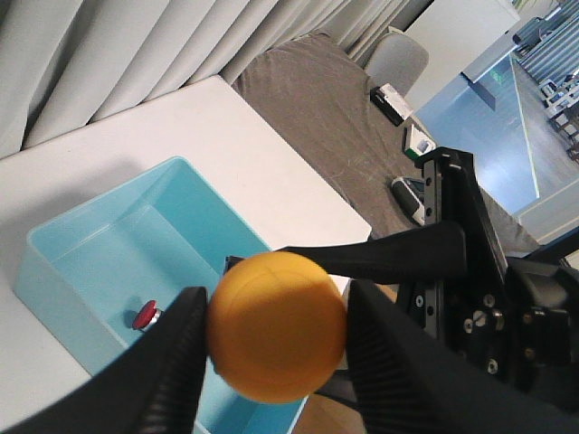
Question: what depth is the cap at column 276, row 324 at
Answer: about 106 mm

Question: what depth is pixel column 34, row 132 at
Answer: about 581 mm

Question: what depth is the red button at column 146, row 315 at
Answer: about 508 mm

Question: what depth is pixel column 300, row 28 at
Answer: about 1313 mm

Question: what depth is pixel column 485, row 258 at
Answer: about 190 mm

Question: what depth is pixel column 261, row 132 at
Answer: about 949 mm

